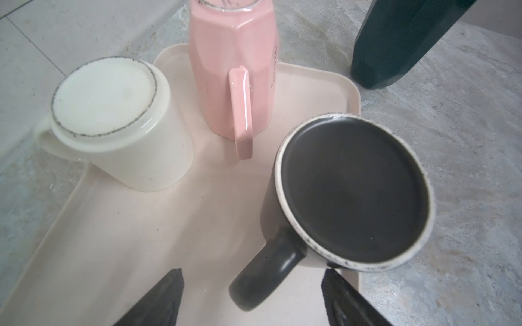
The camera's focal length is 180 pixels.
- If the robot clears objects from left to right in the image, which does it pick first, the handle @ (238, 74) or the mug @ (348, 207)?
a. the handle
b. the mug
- a
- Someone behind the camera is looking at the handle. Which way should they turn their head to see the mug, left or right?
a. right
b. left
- a
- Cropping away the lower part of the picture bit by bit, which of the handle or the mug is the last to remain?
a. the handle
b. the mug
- a
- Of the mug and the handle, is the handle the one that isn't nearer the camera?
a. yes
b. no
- a
